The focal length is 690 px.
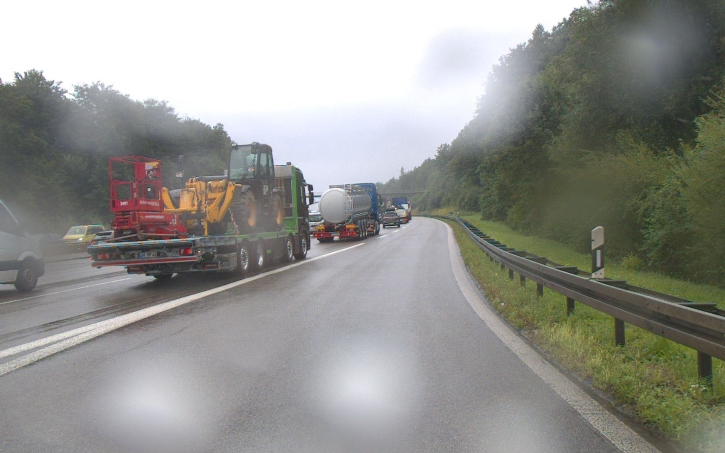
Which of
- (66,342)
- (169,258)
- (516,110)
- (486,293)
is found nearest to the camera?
(66,342)

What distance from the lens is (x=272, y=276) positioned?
667 inches

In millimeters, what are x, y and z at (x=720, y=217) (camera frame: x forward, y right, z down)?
(13417, 6917, -178)

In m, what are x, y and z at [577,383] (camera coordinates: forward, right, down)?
(6.37, 1.97, 1.37)

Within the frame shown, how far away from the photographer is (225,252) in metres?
17.0

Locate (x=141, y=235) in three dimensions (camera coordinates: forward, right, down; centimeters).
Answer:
(1537, -496, 20)

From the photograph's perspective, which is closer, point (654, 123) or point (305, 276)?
point (305, 276)

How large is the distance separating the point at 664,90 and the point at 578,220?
247 inches

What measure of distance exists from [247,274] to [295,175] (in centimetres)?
645

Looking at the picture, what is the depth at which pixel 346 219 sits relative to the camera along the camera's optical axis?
3933cm

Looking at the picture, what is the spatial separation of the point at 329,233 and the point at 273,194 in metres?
18.0

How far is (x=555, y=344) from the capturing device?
315 inches

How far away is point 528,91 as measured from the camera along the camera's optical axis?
45109 millimetres

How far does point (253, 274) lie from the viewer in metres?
17.5

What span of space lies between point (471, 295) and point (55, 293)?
879cm

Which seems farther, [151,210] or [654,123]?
[654,123]

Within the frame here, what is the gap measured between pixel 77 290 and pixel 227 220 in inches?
230

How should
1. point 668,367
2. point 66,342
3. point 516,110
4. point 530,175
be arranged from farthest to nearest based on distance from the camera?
point 530,175 → point 516,110 → point 66,342 → point 668,367

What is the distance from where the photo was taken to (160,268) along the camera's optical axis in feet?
52.4

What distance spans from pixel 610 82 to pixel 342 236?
16790 mm

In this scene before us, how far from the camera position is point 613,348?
710 cm

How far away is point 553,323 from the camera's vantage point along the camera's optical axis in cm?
884

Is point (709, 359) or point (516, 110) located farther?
point (516, 110)
